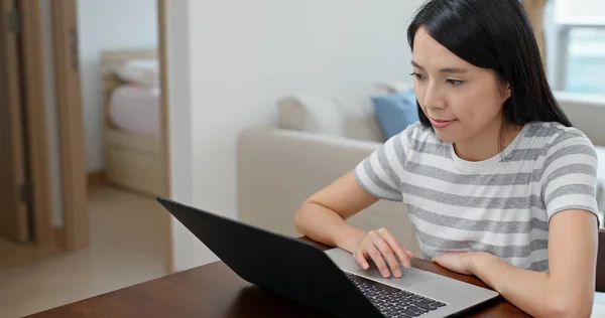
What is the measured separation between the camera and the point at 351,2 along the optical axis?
3.53m

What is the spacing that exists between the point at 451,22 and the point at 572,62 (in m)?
4.38

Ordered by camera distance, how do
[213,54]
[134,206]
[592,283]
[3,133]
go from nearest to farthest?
[592,283] < [213,54] < [3,133] < [134,206]

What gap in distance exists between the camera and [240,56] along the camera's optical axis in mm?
3029

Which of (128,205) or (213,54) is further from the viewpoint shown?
(128,205)

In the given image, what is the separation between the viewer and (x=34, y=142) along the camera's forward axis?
143 inches

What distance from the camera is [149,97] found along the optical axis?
4.68 m

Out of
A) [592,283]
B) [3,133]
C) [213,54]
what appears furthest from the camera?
[3,133]

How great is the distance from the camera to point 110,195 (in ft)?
15.3

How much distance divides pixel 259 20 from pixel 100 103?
7.17 feet

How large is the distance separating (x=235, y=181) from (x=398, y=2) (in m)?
1.32

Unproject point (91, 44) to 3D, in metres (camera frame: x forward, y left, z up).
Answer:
(4.89, 1.31, 0.71)

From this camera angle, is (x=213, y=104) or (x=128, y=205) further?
(x=128, y=205)

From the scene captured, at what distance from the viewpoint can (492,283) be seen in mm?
1125

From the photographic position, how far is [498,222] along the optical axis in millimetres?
1335

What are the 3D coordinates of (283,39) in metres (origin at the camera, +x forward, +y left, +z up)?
(3.21, 0.08, 0.49)

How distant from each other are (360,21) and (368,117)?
0.52 metres

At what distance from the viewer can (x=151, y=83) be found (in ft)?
16.0

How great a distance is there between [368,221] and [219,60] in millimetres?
861

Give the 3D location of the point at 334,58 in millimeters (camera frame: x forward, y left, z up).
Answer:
(3486, -140, 443)

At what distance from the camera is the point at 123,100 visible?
4.77 m

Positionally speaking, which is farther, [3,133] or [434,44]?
[3,133]

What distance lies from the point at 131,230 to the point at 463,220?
282 centimetres
